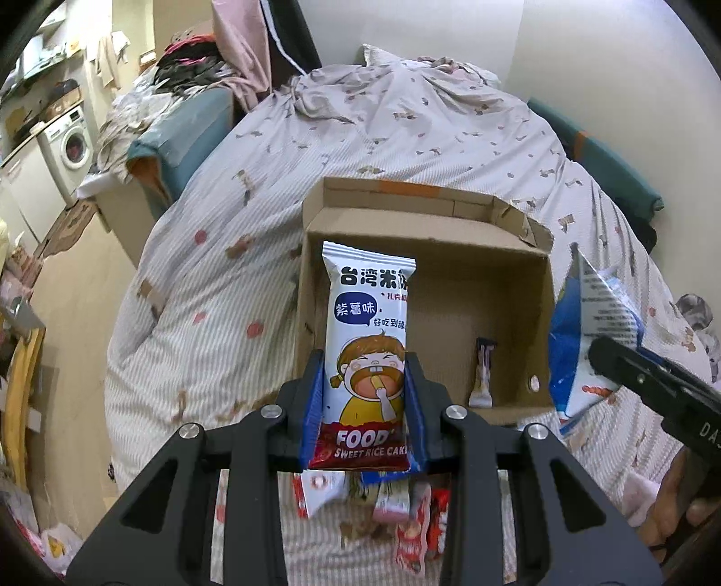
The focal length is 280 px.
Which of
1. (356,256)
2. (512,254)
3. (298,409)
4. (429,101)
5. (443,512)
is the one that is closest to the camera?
(298,409)

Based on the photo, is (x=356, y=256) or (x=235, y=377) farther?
(x=235, y=377)

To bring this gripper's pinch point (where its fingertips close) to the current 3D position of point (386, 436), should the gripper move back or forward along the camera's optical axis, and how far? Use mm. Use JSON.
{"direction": "back", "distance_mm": 34}

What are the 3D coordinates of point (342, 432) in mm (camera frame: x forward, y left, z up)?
(96, 7, -55)

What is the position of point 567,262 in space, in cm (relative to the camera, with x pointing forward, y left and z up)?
(45.1, -41.8, 5.4)

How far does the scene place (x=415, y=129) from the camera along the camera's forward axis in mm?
777

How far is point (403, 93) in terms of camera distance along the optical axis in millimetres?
866

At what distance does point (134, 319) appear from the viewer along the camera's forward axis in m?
0.306

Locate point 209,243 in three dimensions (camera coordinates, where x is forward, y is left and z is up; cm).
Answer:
(38.7, 24.1, 7.2)

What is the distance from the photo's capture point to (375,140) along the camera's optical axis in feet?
2.390

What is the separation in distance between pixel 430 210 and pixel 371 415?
38.6 centimetres

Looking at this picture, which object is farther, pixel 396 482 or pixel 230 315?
pixel 230 315

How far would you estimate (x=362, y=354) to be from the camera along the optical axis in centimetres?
10.5

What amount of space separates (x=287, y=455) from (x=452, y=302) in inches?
12.76

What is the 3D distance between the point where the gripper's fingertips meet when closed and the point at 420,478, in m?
0.179

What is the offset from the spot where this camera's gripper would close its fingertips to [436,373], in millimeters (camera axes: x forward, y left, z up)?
(192, -92, -69)

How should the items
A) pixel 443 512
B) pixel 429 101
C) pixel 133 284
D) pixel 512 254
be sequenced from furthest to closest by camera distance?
pixel 429 101, pixel 133 284, pixel 512 254, pixel 443 512

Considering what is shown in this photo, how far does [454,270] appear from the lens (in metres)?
0.335

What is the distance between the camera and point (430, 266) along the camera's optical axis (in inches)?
12.91

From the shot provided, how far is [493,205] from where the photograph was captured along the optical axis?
41.9cm

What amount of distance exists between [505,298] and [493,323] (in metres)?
0.044

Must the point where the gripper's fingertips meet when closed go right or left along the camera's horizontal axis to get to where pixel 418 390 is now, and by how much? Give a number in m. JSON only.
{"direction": "right", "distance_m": 0.020}

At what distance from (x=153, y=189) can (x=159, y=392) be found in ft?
1.023

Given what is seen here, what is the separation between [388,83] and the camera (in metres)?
0.852

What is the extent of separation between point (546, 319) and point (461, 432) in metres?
0.279

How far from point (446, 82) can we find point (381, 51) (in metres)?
0.409

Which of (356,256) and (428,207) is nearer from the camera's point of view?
(356,256)
